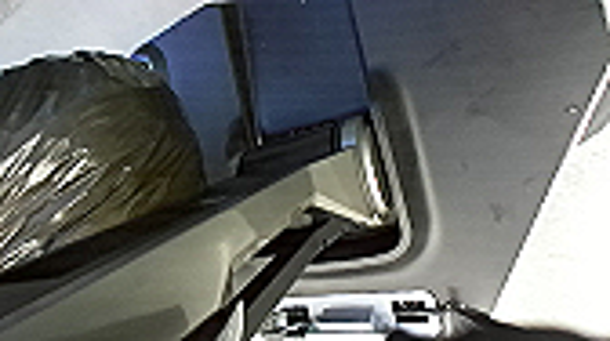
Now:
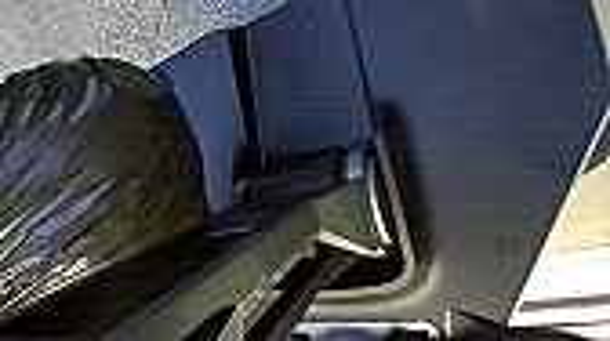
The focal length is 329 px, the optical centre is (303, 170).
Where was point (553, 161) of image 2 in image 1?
[550, 126]
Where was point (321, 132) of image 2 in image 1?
[316, 106]
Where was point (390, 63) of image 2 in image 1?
[385, 32]
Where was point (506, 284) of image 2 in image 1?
[503, 250]
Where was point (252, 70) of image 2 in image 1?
[245, 45]
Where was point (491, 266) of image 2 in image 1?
[488, 234]
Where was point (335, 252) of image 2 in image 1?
[332, 218]
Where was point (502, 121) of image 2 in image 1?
[499, 88]
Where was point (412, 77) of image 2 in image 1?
[407, 46]
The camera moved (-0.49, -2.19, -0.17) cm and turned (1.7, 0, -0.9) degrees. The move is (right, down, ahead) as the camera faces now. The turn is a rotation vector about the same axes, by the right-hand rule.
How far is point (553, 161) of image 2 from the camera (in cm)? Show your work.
In image 1: (550, 126)
Lens distortion: small
Corrected for the turn = (550, 126) rotated by (-1.7, 0, 0.9) degrees = (550, 140)
Parallax in y = 140 - 161 = -21 px
Pixels from centre = 140 - 170 = -30 px
Depth = (focal length * move down - pixels from centre * move ahead) / parallax = (329 * (-2.19) - (-30) * (-0.17)) / (-21) = (-720.51 - 5.1) / (-21) = -725.61 / (-21) = 34.6 cm
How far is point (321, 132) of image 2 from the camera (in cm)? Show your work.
In image 1: (316, 106)
Lens distortion: small
Corrected for the turn = (316, 106) rotated by (-1.7, 0, 0.9) degrees = (317, 116)
Parallax in y = 116 - 132 = -16 px
Pixels from centre = 116 - 170 = -54 px
Depth = (focal length * move down - pixels from centre * move ahead) / parallax = (329 * (-2.19) - (-54) * (-0.17)) / (-16) = (-720.51 - 9.18) / (-16) = -729.69 / (-16) = 45.6 cm
